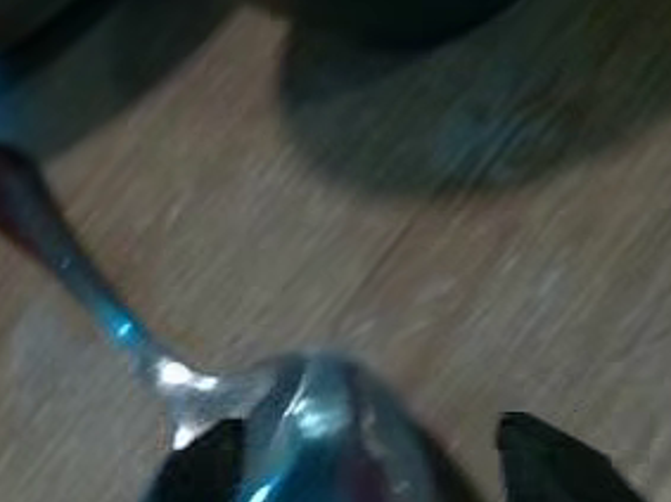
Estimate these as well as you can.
### From the camera, how far is the spot at (591, 496)?
(A) 0.094m
(B) 0.176m
(C) 0.051m
(D) 0.027m
(A)

### How far is the spot at (591, 496) away from the spot at (404, 140)?
(A) 0.115m
(B) 0.079m
(C) 0.054m
(B)

### Does the spot at (390, 380) fall at a range of less than 0.11m from the camera?
(A) No
(B) Yes
(A)

### How far is the spot at (548, 171) located from the spot at (518, 233) (meters)?
0.011m.

### Please tell me whether the spot at (563, 417) or the spot at (226, 235) is farther from the camera.
(A) the spot at (226, 235)
(B) the spot at (563, 417)
(A)

